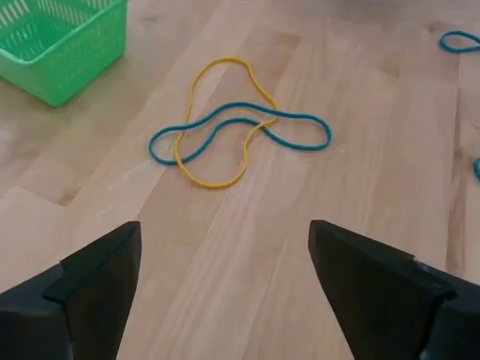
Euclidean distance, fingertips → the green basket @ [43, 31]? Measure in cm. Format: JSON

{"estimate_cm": 32.1}

